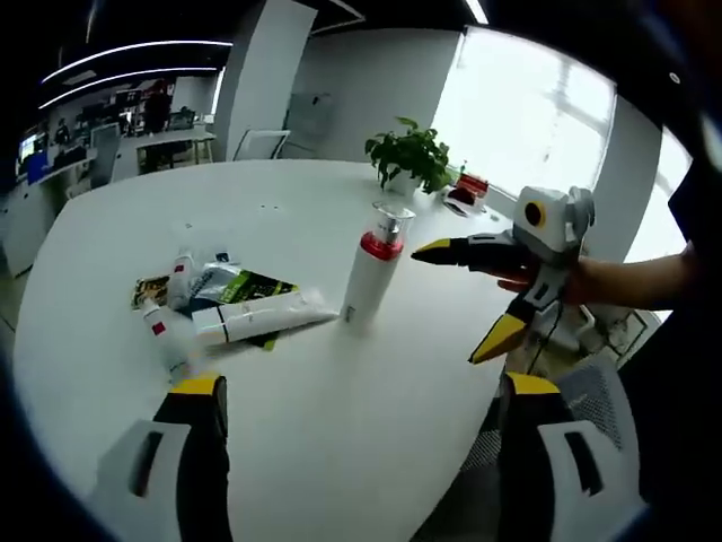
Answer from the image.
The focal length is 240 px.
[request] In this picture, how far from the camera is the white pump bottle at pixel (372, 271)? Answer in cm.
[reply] 24.7 cm.
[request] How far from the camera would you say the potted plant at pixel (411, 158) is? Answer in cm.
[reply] 85.2 cm.
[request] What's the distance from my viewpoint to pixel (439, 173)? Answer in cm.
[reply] 87.7 cm.
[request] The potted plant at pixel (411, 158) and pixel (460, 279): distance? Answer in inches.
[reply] 22.5 in.
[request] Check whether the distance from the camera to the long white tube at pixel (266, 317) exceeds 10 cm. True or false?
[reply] True.
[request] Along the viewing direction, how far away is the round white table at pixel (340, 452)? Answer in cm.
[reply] 17.3 cm.
